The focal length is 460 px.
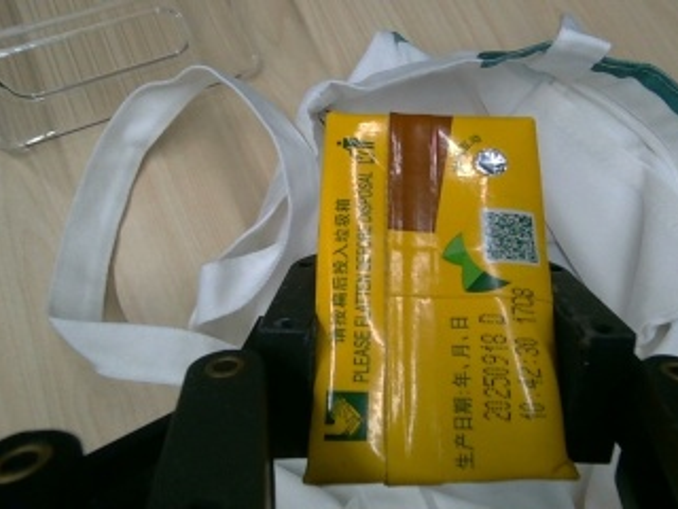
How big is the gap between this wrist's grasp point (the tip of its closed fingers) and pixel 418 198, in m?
0.035

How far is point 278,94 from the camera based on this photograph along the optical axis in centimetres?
28.0

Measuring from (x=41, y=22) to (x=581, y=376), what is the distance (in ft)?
1.143

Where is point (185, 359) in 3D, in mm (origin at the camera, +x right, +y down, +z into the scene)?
(-62, 43, 195)

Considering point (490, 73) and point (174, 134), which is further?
point (174, 134)

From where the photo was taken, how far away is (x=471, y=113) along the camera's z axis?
25.8cm

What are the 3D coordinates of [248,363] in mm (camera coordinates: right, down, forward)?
(-13, 16, 70)

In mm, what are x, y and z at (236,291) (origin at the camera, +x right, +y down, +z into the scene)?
(-43, 16, 201)

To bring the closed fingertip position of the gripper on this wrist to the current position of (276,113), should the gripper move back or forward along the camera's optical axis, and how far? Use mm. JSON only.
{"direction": "forward", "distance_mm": 106}

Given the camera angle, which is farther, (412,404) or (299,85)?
(299,85)

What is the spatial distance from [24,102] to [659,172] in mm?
347

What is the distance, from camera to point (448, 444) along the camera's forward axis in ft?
0.230

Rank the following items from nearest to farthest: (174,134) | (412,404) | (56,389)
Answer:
1. (412,404)
2. (56,389)
3. (174,134)

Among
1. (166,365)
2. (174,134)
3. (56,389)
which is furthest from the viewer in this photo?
(174,134)

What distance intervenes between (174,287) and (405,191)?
198 mm

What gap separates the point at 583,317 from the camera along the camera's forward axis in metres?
0.070

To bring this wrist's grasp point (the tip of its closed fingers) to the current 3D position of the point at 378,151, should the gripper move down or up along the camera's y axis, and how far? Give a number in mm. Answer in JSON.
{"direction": "up", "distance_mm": 25}

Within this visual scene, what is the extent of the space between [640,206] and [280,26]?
0.767 ft

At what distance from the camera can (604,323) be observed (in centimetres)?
6.7

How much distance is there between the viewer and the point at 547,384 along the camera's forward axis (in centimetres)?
7.1

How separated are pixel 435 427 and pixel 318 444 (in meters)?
0.018

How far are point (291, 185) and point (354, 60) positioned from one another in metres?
0.132

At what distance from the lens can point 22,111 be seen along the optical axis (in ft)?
0.904

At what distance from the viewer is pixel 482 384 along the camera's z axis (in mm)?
72

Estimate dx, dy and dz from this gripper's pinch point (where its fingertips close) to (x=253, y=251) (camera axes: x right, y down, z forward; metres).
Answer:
(-0.057, -0.008, 0.103)

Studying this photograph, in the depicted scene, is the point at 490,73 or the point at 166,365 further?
the point at 490,73

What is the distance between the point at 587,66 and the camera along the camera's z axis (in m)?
0.204
